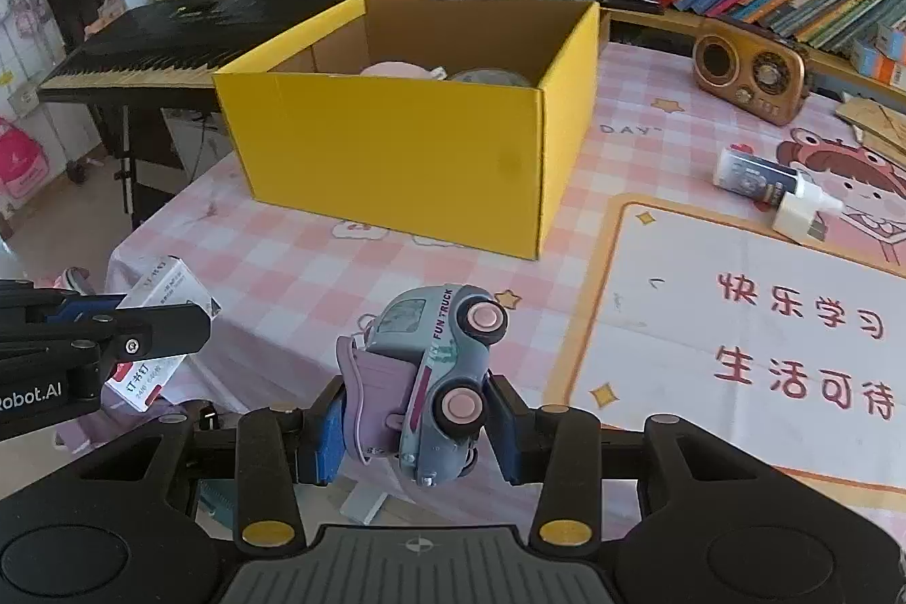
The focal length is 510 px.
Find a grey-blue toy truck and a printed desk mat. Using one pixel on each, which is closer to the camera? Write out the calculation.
Grey-blue toy truck: pixel (435, 378), depth ≈ 12.3 cm
Printed desk mat: pixel (773, 331), depth ≈ 25.1 cm
Compare the depths: 12.3 < 25.1
Answer: grey-blue toy truck
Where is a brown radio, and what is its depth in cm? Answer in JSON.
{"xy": [751, 76], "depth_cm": 42.0}
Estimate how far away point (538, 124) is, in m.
0.252
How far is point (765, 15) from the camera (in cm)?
53.7
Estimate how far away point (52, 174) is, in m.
2.021
